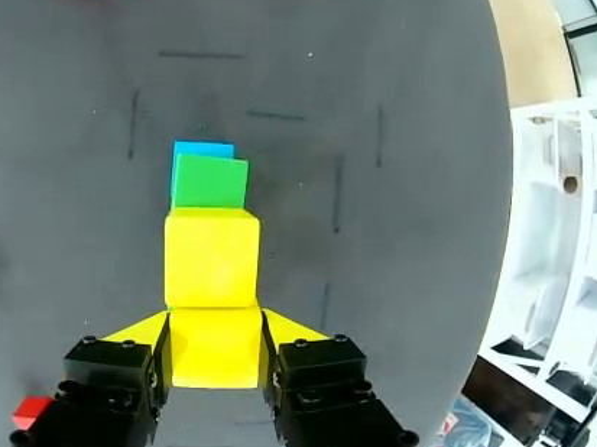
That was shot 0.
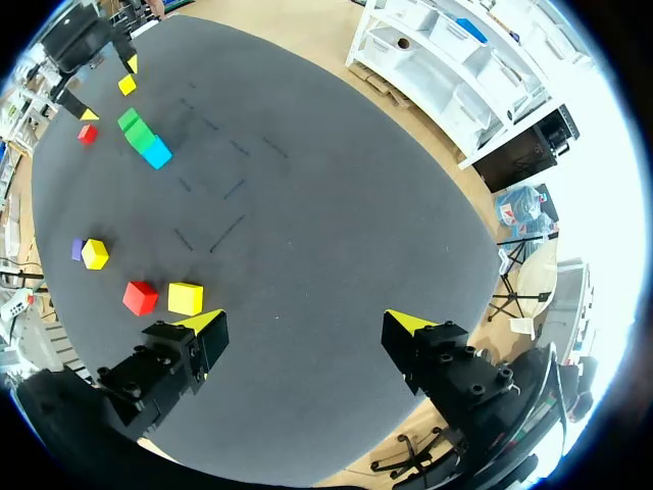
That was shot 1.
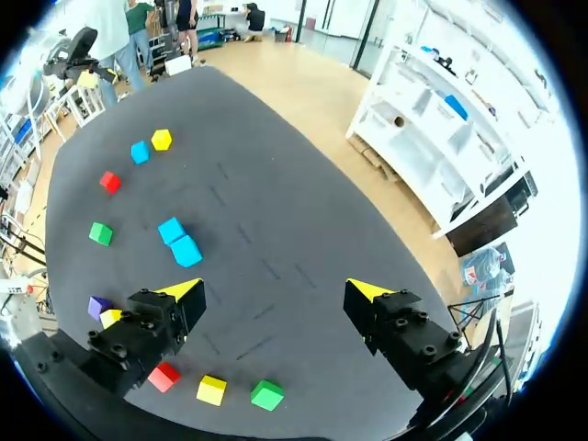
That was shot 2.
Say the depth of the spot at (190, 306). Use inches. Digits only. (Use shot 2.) 3.3
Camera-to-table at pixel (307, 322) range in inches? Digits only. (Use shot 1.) 9.1
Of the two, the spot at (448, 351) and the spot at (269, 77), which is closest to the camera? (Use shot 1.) spot at (448, 351)
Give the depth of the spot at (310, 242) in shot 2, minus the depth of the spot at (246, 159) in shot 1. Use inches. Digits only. 1.5
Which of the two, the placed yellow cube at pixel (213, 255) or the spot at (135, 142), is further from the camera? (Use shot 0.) spot at (135, 142)
